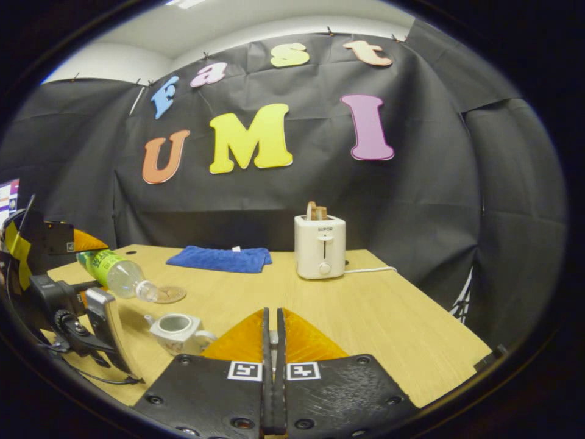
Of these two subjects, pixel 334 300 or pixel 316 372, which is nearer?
pixel 316 372

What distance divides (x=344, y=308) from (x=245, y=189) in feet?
2.048

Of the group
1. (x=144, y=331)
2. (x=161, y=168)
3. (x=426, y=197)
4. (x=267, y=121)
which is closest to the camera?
(x=144, y=331)

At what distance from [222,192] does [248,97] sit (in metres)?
0.531

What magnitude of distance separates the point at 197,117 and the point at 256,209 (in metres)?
0.658

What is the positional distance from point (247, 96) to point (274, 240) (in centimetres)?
76.7

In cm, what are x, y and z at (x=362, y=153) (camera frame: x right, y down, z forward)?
(25.3, -26.8, 65.3)

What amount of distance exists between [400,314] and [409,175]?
55.8 centimetres

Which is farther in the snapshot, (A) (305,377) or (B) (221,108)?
(B) (221,108)

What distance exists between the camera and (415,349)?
0.599 ft

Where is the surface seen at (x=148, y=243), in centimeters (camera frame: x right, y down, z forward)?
(-82.2, 13.6, 92.8)

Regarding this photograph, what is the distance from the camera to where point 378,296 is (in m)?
0.375

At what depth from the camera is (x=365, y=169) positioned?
0.673 m

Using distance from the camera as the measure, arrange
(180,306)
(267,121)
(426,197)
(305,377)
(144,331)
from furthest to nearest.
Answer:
(267,121)
(426,197)
(180,306)
(144,331)
(305,377)

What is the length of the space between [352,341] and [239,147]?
2.727 feet

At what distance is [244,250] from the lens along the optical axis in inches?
30.84

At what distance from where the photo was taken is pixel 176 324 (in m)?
0.195

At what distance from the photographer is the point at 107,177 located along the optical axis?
0.908 m

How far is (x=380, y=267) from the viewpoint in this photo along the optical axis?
54.6cm

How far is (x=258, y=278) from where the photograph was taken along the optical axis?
516mm

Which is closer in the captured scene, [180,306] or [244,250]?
[180,306]

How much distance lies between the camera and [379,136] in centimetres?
62.4

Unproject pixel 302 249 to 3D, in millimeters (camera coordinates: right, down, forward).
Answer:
(27, 86, 507)
